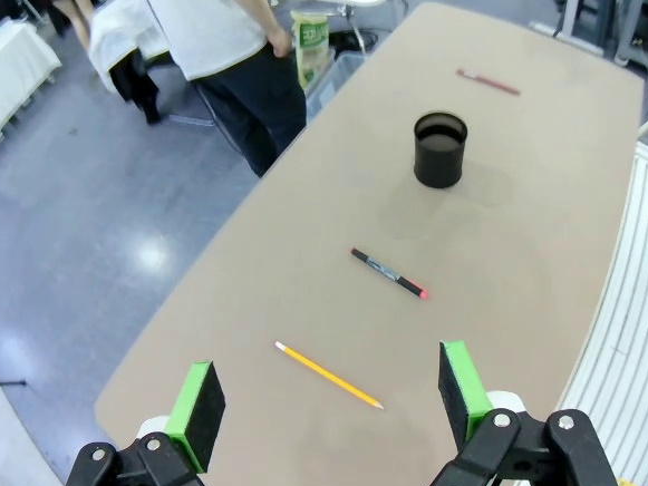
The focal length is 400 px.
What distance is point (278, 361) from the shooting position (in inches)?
22.30

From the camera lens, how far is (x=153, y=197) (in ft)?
6.71

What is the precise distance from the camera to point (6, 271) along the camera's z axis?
2.07 meters

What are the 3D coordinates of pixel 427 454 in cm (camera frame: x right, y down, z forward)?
(13.6, 27.7, 47.0)

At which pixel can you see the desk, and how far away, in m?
(544, 230), 0.581 m

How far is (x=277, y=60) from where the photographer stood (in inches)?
47.51

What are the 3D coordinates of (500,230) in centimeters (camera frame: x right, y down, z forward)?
(27.7, -2.1, 59.6)

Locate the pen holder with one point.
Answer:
(442, 149)

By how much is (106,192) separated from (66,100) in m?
1.47

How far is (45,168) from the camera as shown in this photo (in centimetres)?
244.0

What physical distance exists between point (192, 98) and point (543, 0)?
8.519 feet

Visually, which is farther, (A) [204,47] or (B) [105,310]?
(B) [105,310]

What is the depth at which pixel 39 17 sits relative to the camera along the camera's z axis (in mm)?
4110

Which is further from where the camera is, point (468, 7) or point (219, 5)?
point (468, 7)

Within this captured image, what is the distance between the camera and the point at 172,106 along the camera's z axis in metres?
2.38

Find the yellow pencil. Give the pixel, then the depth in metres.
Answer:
(328, 375), 0.541 metres

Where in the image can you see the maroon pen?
(489, 83)

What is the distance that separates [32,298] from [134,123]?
129.5 centimetres

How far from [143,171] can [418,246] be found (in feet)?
6.57

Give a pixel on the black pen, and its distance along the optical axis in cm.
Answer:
(388, 272), 59.4 cm

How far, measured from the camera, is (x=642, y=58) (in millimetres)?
1680

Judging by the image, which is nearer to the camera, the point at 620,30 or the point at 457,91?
the point at 457,91
